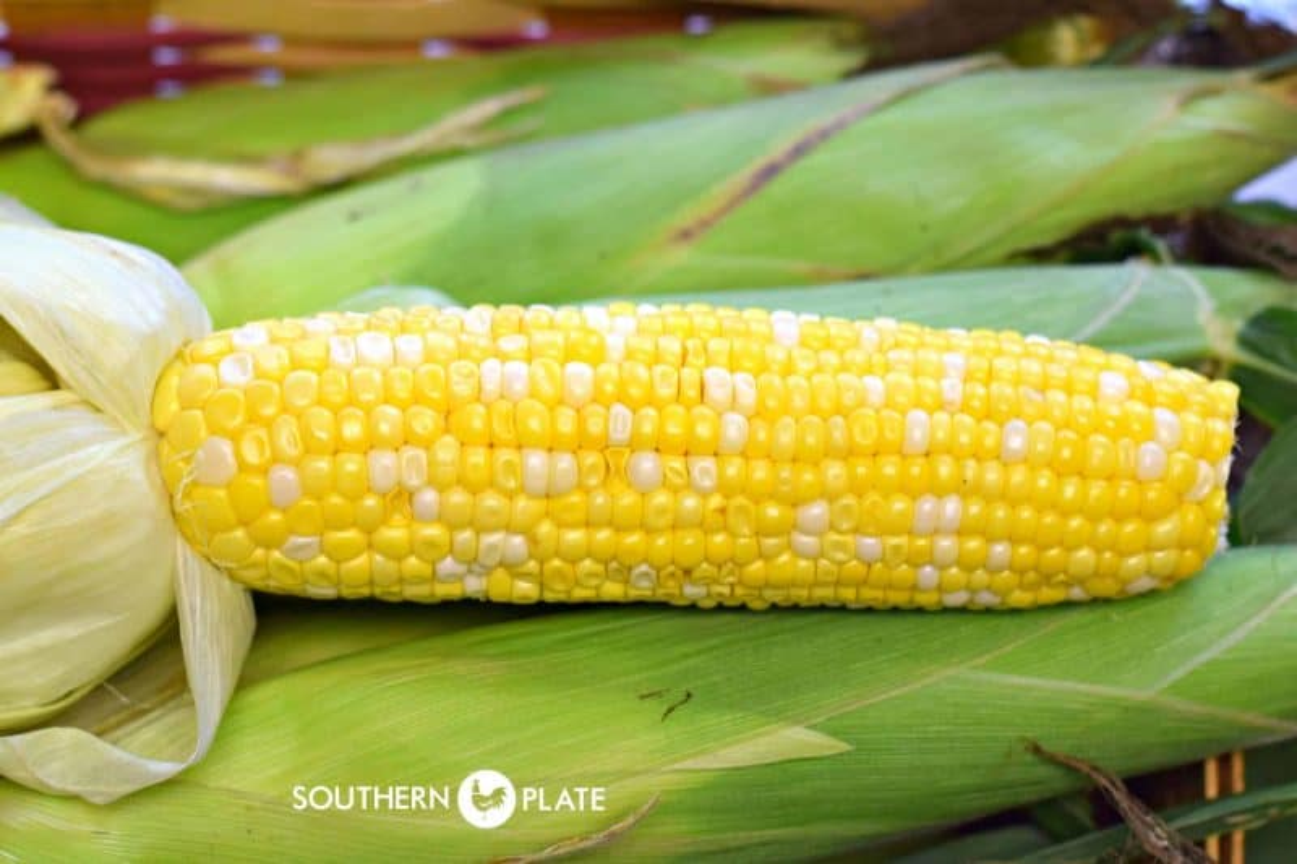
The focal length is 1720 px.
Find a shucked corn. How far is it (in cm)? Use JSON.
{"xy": [689, 457], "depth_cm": 28.1}
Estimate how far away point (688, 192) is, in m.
0.371
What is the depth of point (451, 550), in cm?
28.2
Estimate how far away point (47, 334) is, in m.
0.267
